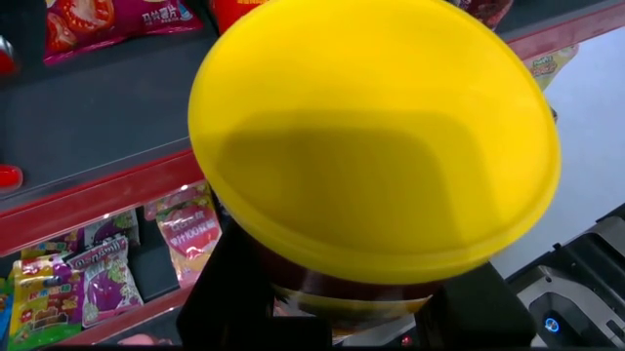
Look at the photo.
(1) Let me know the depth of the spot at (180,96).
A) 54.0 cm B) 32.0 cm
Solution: B)
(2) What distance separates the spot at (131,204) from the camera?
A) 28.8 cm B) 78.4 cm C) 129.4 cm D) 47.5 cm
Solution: A)
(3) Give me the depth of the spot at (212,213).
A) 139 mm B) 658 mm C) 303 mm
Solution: B)
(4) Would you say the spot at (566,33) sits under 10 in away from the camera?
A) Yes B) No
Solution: B)
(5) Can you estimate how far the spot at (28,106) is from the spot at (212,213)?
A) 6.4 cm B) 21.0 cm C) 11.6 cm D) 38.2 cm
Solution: D)
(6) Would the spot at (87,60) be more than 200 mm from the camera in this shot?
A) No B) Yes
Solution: B)
